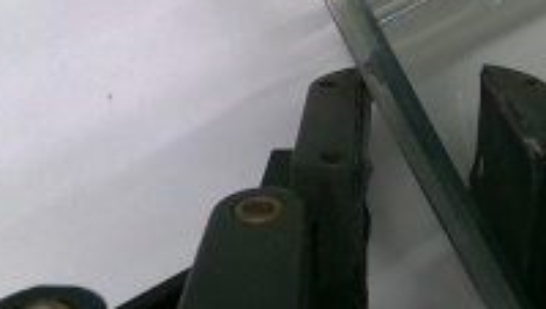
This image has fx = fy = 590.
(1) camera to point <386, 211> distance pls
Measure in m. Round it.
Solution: 0.11 meters.
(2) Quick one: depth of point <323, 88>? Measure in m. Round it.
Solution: 0.09 meters.
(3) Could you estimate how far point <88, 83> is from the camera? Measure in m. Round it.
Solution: 0.12 meters.
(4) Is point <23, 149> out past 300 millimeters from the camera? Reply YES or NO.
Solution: NO.
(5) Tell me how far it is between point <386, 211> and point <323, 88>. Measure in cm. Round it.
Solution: 3 centimeters.
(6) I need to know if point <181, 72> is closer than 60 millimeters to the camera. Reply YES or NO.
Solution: NO.
